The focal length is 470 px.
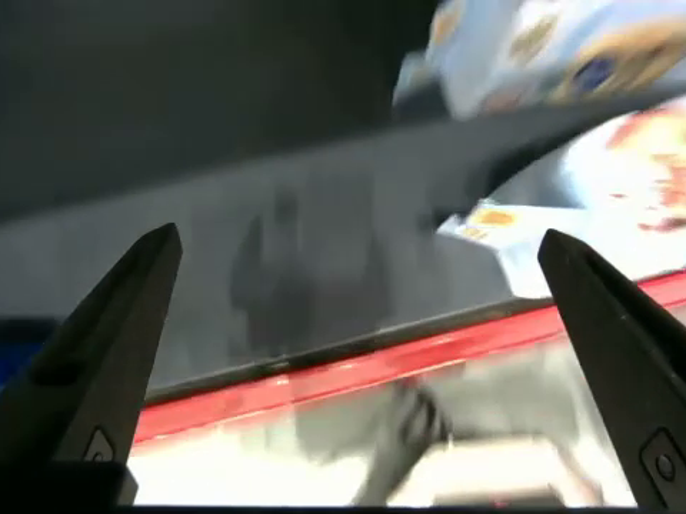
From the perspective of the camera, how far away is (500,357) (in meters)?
0.308

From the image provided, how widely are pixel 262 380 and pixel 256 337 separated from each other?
0.027m

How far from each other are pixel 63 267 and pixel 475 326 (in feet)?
0.894

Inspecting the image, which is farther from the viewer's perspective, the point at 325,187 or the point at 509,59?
the point at 325,187

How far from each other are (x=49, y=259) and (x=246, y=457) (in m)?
0.187

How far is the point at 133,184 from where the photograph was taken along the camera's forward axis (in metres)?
0.320

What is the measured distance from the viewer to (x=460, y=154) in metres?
0.332

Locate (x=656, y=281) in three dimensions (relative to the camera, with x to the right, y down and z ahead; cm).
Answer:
(20.8, 1.7, 31.4)

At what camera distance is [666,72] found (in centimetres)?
31.0

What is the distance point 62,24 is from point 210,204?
0.197 meters

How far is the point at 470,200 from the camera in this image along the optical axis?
322 mm

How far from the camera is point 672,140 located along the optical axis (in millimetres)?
203

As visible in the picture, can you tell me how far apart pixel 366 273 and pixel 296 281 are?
0.046m

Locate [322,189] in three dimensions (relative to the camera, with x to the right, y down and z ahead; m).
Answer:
(-0.015, -0.047, 0.323)

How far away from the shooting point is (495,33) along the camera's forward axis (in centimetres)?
25.6

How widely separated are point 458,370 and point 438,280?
0.062 meters

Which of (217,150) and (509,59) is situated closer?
(509,59)

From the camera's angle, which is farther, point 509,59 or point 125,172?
point 125,172

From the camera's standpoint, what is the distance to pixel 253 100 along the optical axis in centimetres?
34.0

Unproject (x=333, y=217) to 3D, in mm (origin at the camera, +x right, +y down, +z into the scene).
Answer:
(-7, -26, 317)

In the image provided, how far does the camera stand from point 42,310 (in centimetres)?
29.3
